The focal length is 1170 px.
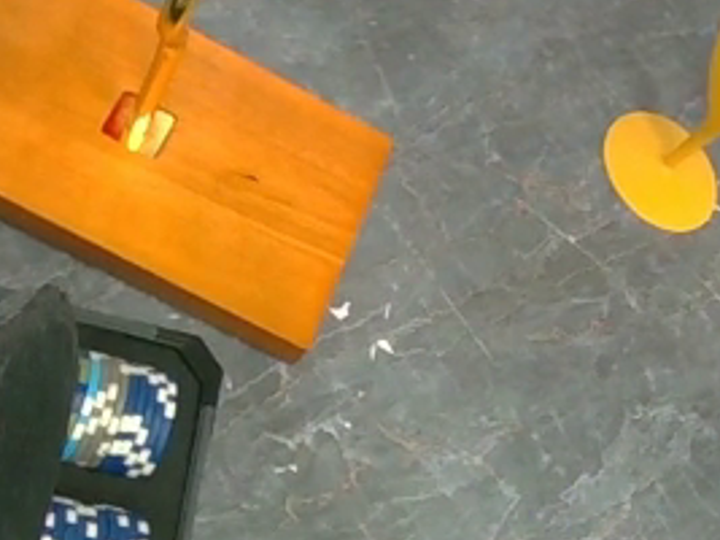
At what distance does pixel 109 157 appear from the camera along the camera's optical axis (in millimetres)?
492

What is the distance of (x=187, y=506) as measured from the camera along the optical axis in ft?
1.345

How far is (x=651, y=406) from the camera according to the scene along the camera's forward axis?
0.569 meters

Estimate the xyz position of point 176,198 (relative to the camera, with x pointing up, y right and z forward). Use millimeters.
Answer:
(31, -76, 496)

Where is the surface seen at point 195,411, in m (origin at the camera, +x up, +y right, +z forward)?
(-0.050, -0.058, 0.427)

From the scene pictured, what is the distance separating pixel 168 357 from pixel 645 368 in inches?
10.18

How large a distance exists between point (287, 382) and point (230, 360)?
0.026 m

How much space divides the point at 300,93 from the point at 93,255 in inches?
4.95

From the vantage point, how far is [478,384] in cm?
53.7

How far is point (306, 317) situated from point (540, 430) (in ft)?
0.415

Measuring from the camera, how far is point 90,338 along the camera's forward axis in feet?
1.375

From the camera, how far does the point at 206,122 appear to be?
51.6 cm

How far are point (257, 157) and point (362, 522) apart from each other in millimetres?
163

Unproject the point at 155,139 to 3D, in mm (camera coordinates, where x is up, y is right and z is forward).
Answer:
(57, -87, 503)

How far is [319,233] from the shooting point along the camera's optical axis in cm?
51.5

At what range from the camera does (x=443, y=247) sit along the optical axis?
1.844ft

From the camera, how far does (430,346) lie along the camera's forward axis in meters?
0.536
